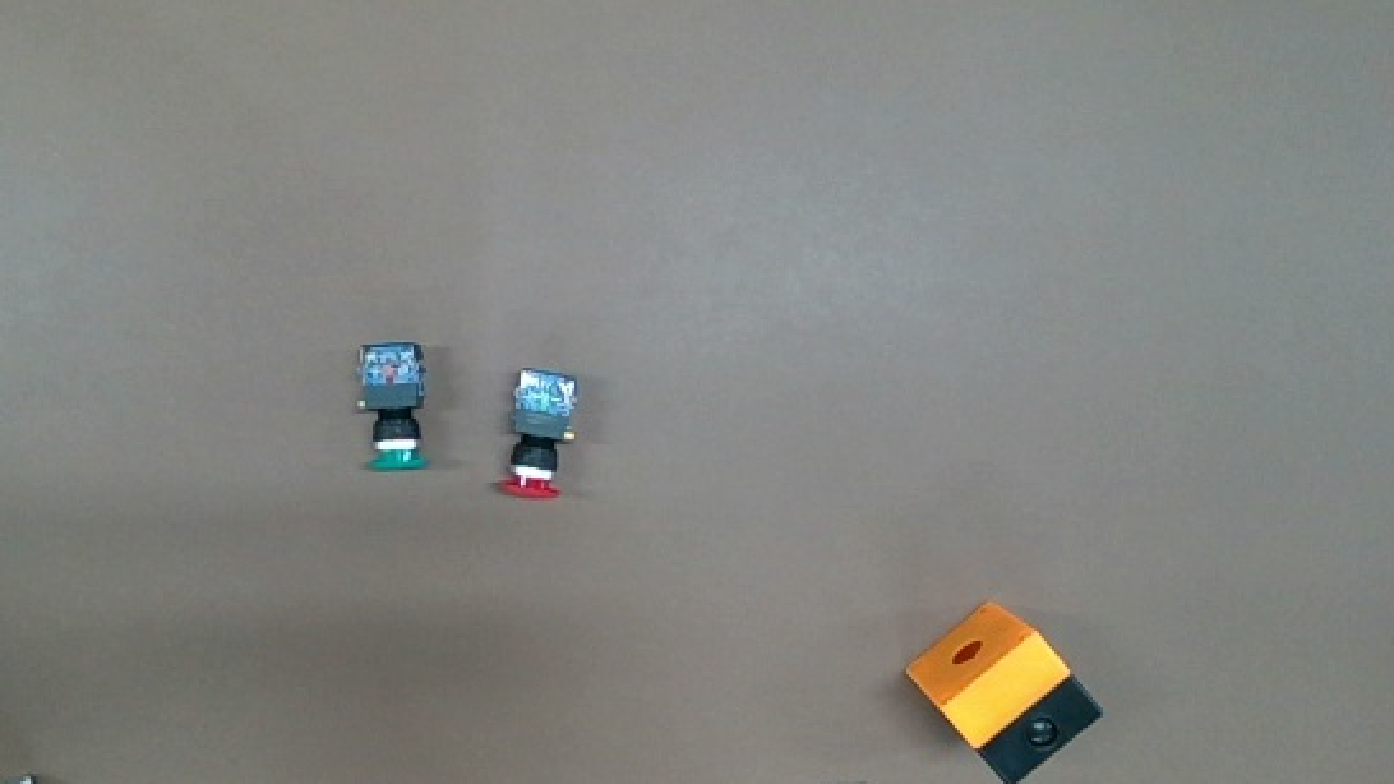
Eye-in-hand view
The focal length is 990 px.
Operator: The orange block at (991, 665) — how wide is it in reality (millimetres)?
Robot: 72 millimeters.
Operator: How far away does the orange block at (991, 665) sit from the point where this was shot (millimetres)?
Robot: 567 millimeters.
